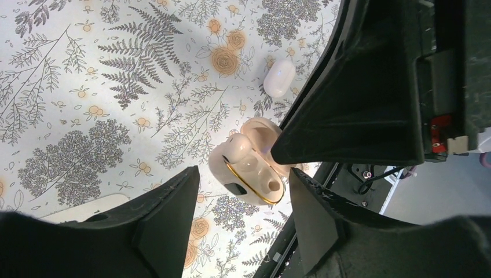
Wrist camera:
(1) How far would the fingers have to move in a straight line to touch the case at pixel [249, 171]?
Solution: 0.5 cm
